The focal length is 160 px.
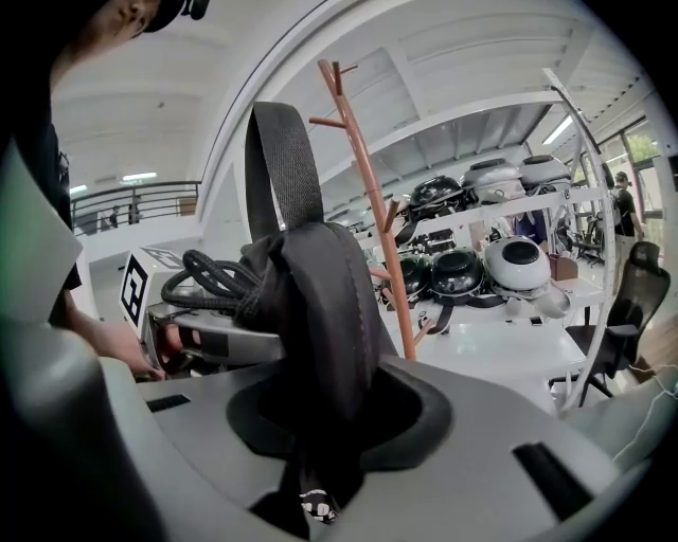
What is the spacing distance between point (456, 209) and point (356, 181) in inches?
27.38

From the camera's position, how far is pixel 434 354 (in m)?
0.988

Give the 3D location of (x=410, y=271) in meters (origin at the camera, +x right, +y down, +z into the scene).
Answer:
(0.435, -0.019, 0.963)

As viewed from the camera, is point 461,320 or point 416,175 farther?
point 416,175

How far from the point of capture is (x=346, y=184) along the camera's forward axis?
1063mm

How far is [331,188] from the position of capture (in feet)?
3.429

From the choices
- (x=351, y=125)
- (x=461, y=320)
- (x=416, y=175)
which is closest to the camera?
(x=351, y=125)

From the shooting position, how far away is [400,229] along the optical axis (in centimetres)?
67.7

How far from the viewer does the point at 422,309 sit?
81.7 cm

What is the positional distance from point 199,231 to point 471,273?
4908 mm

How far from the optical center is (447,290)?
2.354 ft

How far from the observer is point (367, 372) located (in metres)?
0.078

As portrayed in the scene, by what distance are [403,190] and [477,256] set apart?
83.6 cm

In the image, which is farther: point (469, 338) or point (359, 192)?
point (359, 192)

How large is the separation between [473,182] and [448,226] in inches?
13.37

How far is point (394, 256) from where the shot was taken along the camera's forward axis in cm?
37.1

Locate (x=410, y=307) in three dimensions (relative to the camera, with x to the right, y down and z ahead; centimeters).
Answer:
(39.8, 19.0, 87.3)
